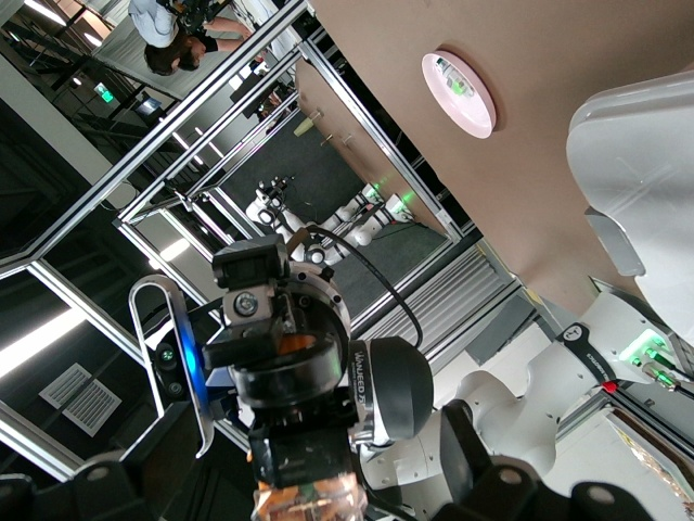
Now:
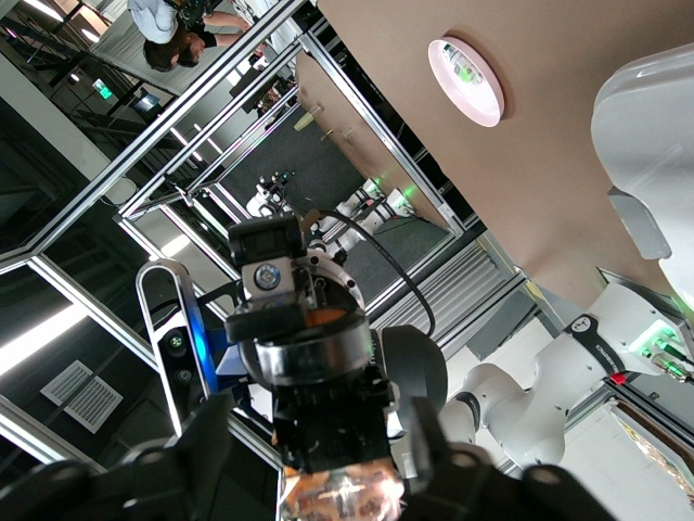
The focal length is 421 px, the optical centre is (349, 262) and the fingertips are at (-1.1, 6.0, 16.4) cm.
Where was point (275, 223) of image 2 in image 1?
[256, 251]
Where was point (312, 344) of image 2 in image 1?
[283, 371]
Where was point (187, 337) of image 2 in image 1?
[177, 350]
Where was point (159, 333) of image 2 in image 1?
[150, 347]
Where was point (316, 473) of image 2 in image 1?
[286, 488]
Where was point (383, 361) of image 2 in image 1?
[370, 374]
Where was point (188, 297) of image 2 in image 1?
[178, 312]
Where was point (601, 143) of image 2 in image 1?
[576, 167]
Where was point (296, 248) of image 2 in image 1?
[275, 274]
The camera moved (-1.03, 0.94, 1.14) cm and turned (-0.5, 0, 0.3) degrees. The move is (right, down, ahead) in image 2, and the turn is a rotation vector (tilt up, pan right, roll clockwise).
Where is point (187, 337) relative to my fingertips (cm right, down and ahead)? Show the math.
Match in image 1: (177, 350)
Lens distortion: small
Corrected for the turn = (177, 350) rotated by (0.5, 0, -0.3) degrees = (178, 347)
Shift in y = 347 - 337 = 10 px
Pixels from centre = 347 - 262 = 85 px
Depth = (focal length · move down - pixels from centre · move ahead) / shift = (421 · 0.94 - 85 · 1.14) / 10 = (395.74 - 96.9) / 10 = 298.84 / 10 = 29.9 cm
Right of the camera = (x - centre x) · depth / focal length = (187 - 349) · 29.9 / 421 = -11.5 cm
Down from the camera = (y - centre y) · depth / focal length = (337 - 262) · 29.9 / 421 = 5.3 cm
Offset = (right, down, depth) - fingertips = (-11.5, 5.3, 29.9) - (-1.1, 6.0, 16.4) = (-10.4, -0.7, 13.5) cm
Is that point where the fingertips would close? no
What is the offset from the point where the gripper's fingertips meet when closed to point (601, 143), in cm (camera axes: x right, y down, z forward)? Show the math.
Match in image 1: (576, 167)
Lens distortion: small
Corrected for the turn = (576, 167) rotated by (0.5, 0, -0.3) degrees = (576, 162)
Shift in x = 576 - 601 = -25 px
Pixels from centre = 576 - 349 = 227 px
Depth = (focal length · move right - pixels from centre · move ahead) / shift = (421 · (-1.03) - 227 · 1.14) / (-25) = (-433.63 - 258.78) / (-25) = -692.41 / (-25) = 27.7 cm
Right of the camera ≈ 16.8 cm
Down from the camera ≈ -7.9 cm
Offset = (right, down, depth) - fingertips = (16.8, -7.9, 27.7) - (-1.1, 6.0, 16.4) = (17.9, -13.9, 11.3) cm
Is that point where the fingertips would close? no
